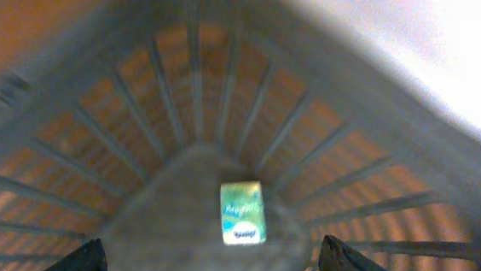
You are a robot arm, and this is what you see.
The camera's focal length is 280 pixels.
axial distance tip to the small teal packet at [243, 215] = 8.5 inches.
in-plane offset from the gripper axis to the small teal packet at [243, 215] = 1.5 inches to the right / 6.1 inches down.
